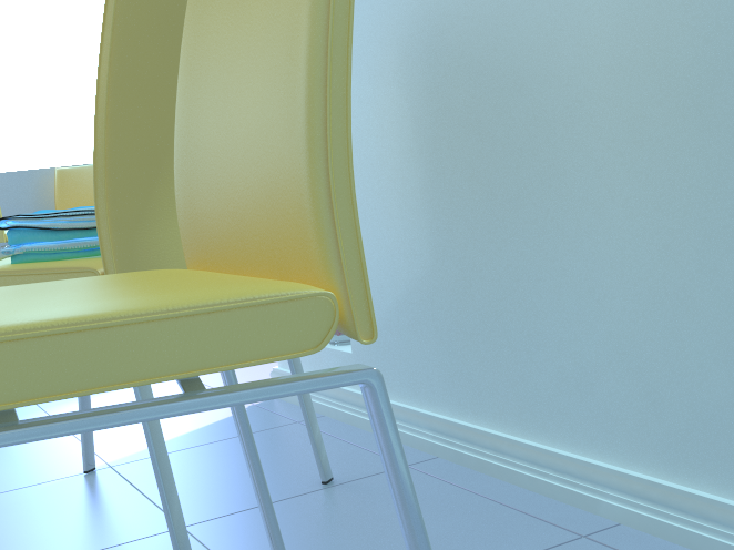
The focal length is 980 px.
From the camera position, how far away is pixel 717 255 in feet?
3.29

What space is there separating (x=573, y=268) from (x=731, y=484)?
0.98 feet

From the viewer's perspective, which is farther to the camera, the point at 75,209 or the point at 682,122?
the point at 75,209

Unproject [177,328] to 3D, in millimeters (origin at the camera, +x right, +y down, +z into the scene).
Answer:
(-112, 32, 579)

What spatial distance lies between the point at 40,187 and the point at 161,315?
5.64m

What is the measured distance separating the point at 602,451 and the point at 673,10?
1.71 ft

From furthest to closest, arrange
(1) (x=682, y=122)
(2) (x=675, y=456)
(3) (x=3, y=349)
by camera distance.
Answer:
(2) (x=675, y=456) > (1) (x=682, y=122) > (3) (x=3, y=349)

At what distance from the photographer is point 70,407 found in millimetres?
2194

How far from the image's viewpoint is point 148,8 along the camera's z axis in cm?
111

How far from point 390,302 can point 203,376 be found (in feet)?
3.03

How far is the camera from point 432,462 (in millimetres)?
1490

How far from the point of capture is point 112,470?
1.64m

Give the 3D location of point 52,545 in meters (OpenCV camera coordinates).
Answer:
(-0.42, 0.36, 1.31)

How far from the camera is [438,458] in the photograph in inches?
59.4

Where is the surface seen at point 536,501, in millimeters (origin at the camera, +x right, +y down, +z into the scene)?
(214, 288, 1277)

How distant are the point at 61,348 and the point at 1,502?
1.10 metres

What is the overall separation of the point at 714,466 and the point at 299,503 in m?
0.56

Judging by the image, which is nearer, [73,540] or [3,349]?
[3,349]

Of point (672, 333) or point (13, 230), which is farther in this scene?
point (13, 230)

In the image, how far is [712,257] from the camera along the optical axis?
3.31 ft

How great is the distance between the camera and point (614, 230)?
112 cm

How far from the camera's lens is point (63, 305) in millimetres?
659

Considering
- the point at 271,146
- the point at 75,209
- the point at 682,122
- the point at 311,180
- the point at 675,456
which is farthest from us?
the point at 75,209
